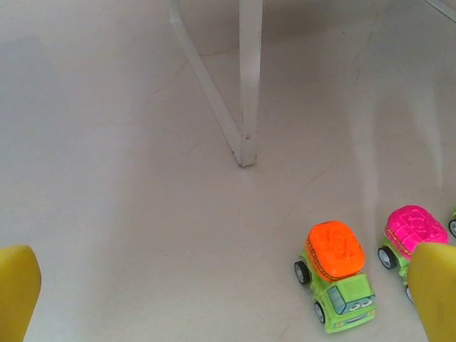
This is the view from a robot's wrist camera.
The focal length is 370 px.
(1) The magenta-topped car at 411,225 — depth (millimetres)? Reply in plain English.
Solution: The estimated depth of the magenta-topped car at 411,225 from the camera is 203 millimeters.
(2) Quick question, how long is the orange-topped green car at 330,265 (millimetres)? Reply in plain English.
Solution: Along its longest axis, the orange-topped green car at 330,265 measures 55 millimeters.
